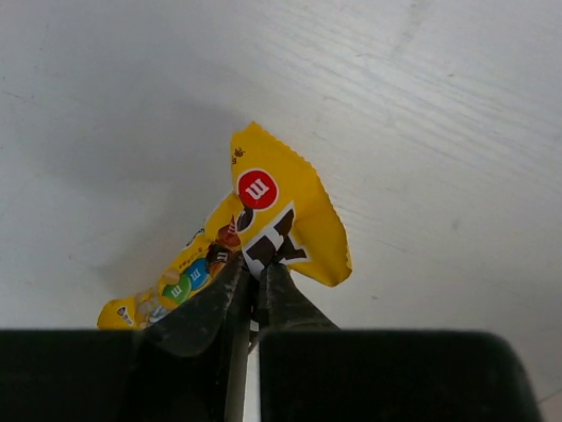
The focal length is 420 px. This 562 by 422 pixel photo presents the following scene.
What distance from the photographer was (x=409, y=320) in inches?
8.43

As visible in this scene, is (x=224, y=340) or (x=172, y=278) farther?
(x=172, y=278)

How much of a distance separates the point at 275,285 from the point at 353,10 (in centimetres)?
11.2

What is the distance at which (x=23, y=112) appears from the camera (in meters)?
0.162

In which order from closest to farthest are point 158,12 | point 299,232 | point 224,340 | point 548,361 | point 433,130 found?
point 224,340 → point 299,232 → point 158,12 → point 433,130 → point 548,361

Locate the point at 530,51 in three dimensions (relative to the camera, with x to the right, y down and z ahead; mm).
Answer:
(101, -64, 170)

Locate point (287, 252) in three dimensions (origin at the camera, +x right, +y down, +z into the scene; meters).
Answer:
(0.002, 0.013, 0.129)

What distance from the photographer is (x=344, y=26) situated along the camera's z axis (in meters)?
0.161

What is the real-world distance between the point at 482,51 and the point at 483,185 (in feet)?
0.190

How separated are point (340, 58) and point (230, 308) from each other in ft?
0.377

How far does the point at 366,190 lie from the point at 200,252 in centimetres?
7.9

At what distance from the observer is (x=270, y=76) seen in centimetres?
16.5

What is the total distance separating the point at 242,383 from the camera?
104 mm

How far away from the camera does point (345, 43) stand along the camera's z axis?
16.3cm

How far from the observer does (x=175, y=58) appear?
16.0 centimetres

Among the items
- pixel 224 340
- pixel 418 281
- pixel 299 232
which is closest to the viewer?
pixel 224 340

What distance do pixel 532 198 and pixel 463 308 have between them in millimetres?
63

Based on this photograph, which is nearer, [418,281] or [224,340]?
[224,340]

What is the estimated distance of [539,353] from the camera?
0.230 metres

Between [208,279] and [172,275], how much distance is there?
2.2 cm

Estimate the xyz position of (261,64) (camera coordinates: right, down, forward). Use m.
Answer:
(-0.008, -0.057, 0.164)

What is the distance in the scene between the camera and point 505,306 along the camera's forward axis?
0.216 m

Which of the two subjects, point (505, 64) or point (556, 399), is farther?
point (556, 399)
